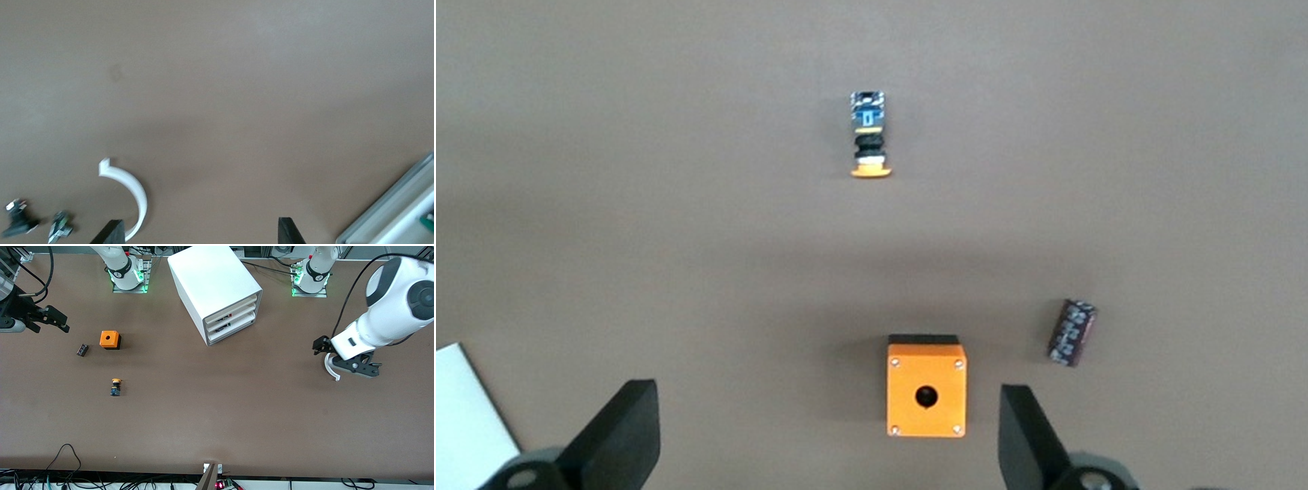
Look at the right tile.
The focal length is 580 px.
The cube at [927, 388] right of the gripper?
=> yes
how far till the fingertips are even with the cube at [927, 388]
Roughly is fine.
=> The cube at [927, 388]: 36cm.
